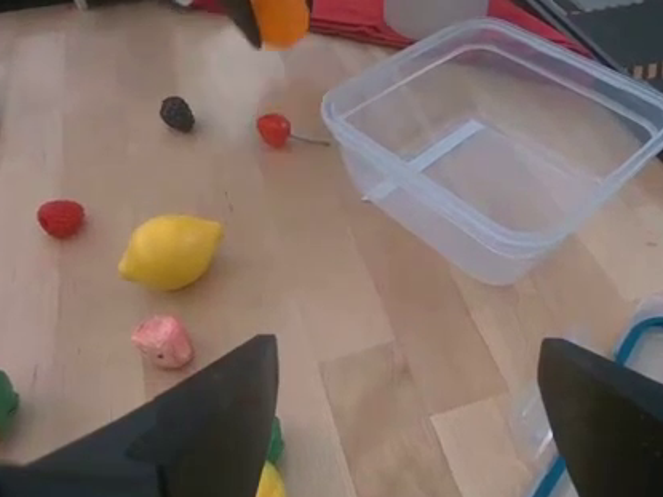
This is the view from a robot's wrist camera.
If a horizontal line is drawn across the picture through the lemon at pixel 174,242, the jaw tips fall below it.
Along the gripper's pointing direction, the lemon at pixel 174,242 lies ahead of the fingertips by 18.9 cm.
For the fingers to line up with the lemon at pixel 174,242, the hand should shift 11.6 cm left.
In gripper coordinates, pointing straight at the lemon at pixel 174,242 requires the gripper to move down.
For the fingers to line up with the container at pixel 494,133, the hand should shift 9.4 cm right.
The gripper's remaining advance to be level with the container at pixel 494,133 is 32.7 cm.
